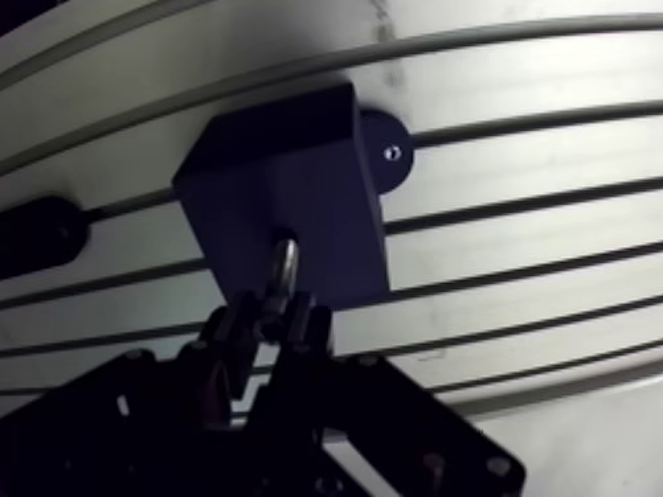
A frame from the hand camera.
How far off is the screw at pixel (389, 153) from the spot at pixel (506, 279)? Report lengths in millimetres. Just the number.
120
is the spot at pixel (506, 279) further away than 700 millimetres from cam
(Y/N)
N
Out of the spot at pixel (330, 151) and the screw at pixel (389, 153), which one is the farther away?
screw at pixel (389, 153)
